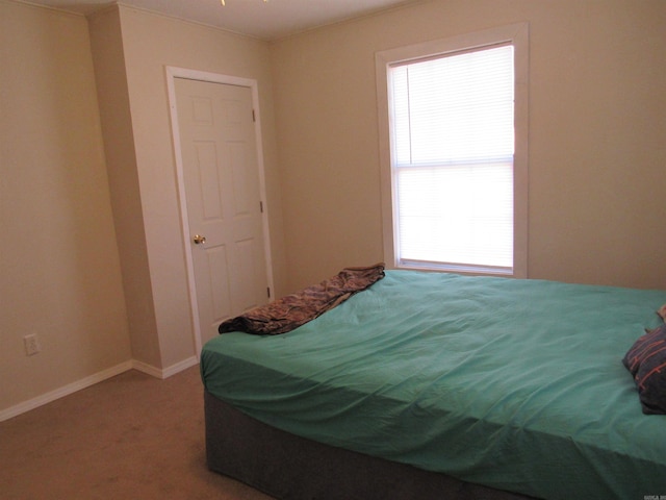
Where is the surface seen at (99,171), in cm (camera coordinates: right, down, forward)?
(-164, -55, 334)

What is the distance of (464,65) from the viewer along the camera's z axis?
10.7ft

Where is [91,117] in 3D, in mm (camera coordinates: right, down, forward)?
(-1671, -916, 3289)

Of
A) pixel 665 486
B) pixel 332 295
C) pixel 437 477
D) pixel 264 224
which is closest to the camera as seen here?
pixel 665 486

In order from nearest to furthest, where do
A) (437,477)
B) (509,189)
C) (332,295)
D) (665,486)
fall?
(665,486) → (437,477) → (332,295) → (509,189)

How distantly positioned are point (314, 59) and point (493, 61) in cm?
147

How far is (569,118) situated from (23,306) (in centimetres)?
361

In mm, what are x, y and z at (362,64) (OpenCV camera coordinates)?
(229, -1434, 3676)

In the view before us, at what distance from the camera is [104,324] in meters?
3.42

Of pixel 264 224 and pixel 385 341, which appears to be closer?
pixel 385 341

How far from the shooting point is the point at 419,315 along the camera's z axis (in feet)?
7.59

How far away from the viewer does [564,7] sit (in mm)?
2859

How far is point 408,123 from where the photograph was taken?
11.8ft

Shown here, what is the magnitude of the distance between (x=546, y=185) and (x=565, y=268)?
1.80 feet

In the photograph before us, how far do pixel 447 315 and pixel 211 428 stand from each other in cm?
124

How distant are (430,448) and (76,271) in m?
2.72

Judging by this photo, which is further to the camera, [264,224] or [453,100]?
[264,224]

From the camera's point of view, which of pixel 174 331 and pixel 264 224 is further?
pixel 264 224

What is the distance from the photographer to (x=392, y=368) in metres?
1.76

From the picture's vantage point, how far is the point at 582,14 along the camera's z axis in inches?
111

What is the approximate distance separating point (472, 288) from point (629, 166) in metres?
1.20

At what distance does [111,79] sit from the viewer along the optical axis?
3.18 meters

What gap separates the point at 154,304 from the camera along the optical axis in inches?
131
